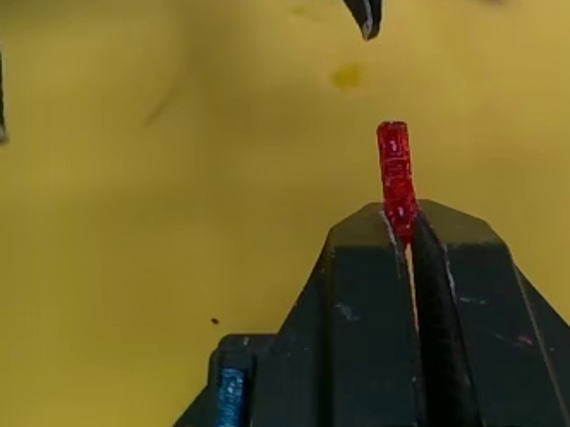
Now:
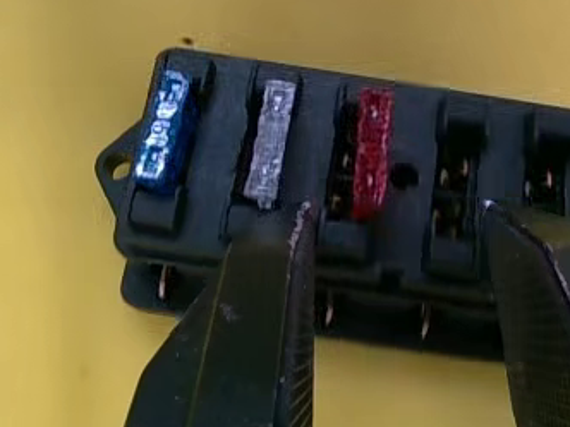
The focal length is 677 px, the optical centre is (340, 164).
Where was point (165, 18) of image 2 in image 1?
[205, 299]
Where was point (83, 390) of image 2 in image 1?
out of view
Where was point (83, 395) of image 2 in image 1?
out of view
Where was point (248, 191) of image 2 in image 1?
out of view
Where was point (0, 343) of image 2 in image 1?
out of view
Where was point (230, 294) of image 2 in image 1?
on the gripper
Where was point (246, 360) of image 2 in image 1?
on the gripper
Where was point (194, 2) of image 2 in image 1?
[227, 285]
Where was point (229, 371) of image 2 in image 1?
on the gripper
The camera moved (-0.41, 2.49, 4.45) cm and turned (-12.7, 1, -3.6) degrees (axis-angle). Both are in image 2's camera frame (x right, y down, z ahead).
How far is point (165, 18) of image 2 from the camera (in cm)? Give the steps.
In image 1: (205, 299)
Lens distortion: small
Without the rotation = (205, 299) rotated by (12.7, -1, 3.6) degrees = (192, 139)
Parallax in y = 139 − 18 = 121 px
Pixels from centre = 139 − 164 = -25 px
Depth = (focal length × move down − pixels from centre × move ahead) ÷ parallax = (677 × 2.49 − (-25) × 4.45) ÷ 121 = (1685.73 − (-111.25)) ÷ 121 = 1796.98 ÷ 121 = 14.9 cm
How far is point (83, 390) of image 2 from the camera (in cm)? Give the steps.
In image 1: out of view, so can't triangulate
Estimated depth ≈ 12.2 cm
